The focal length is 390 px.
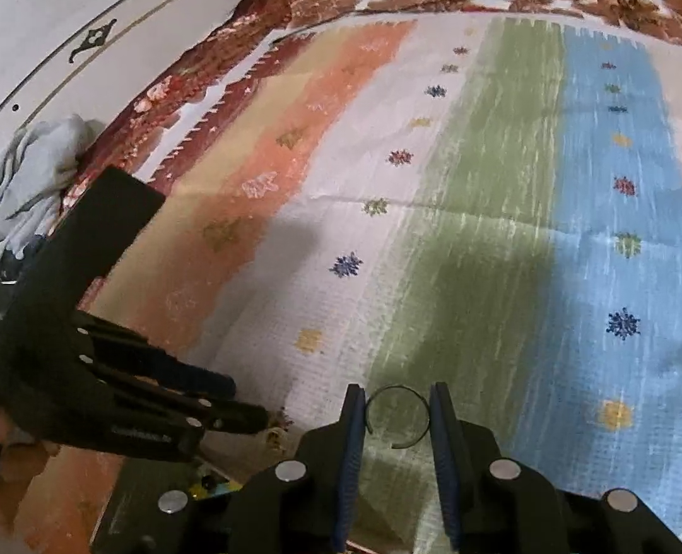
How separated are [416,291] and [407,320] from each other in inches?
0.82

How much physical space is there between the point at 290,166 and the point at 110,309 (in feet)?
0.756

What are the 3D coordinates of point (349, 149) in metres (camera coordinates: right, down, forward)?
(0.005, -0.120, 0.354)

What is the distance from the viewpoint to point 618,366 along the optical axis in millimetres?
173

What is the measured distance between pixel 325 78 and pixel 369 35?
14.0 cm

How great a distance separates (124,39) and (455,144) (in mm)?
871

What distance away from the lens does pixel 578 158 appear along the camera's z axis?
26.5 centimetres

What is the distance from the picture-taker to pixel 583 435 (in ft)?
0.530

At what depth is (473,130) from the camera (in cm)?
32.1

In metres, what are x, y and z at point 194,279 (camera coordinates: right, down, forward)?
(-0.128, 0.001, 0.319)

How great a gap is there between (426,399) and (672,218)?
226 millimetres

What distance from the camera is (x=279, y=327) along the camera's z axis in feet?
0.868

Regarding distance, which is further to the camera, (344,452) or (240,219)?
(240,219)

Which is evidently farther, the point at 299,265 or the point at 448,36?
the point at 448,36

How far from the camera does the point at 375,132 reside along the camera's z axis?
358 millimetres

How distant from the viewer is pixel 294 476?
0.076 meters

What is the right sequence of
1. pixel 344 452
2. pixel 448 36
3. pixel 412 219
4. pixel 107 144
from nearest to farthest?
pixel 344 452, pixel 412 219, pixel 448 36, pixel 107 144

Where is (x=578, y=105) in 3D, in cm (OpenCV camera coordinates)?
(22.5, -17.7, 30.3)

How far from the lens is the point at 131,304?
332 mm

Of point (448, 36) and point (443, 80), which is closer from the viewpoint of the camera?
point (443, 80)

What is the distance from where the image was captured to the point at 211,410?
0.171 m

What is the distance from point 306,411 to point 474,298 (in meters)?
0.125

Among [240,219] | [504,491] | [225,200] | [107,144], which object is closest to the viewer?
[504,491]
